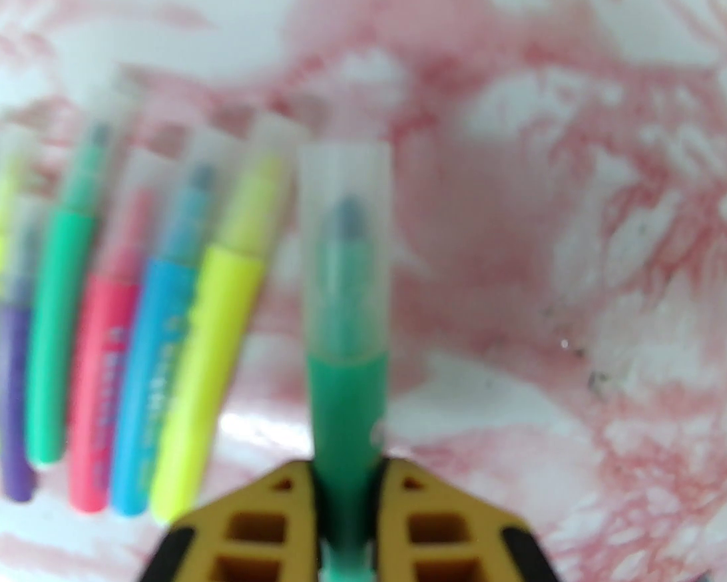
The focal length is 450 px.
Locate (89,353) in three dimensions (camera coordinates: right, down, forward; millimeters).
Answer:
(-78, 19, 108)

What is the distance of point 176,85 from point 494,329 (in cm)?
11.6

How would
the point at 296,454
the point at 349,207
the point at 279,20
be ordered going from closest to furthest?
the point at 349,207
the point at 279,20
the point at 296,454

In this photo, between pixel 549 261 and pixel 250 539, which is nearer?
pixel 250 539

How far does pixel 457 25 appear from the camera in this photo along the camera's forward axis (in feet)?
0.354

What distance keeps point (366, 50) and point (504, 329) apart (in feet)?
0.289

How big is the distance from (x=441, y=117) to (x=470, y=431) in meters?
0.093

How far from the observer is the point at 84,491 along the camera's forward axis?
0.385 ft

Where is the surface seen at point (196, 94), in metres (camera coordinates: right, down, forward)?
(-0.047, -0.055, 0.109)

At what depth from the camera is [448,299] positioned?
0.403 ft

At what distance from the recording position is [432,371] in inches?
4.98

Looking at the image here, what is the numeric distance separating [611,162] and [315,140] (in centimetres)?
9.0

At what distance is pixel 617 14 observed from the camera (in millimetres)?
107

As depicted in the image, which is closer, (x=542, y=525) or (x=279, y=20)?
(x=279, y=20)

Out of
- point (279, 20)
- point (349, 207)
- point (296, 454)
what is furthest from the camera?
point (296, 454)

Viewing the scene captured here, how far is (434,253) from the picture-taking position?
0.120m

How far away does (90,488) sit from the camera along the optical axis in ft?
0.386

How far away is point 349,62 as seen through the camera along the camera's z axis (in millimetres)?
109

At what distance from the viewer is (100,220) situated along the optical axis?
0.370 ft

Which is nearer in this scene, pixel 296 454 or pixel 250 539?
pixel 250 539

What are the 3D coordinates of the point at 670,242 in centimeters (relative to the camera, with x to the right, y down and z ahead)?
(10.5, -1.5, 12.2)

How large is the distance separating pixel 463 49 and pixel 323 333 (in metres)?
0.090

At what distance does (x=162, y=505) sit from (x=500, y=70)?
169 mm
